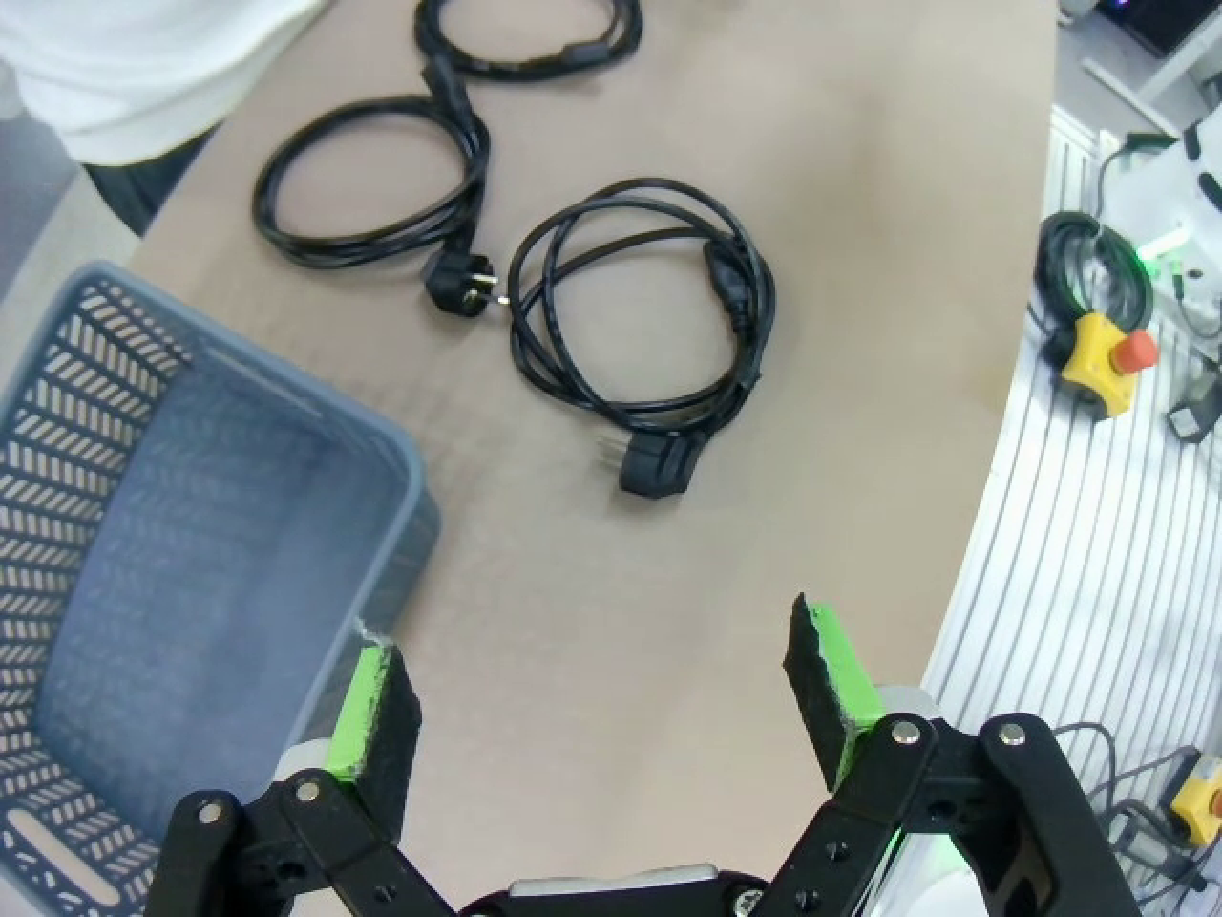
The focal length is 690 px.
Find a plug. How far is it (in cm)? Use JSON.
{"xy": [461, 281], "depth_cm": 37.5}
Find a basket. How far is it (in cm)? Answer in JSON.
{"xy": [218, 524], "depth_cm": 36.4}
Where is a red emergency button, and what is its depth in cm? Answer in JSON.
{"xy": [1135, 354], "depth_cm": 50.7}
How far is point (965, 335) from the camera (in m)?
0.43
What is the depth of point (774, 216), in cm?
43.4
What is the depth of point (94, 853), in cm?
26.7
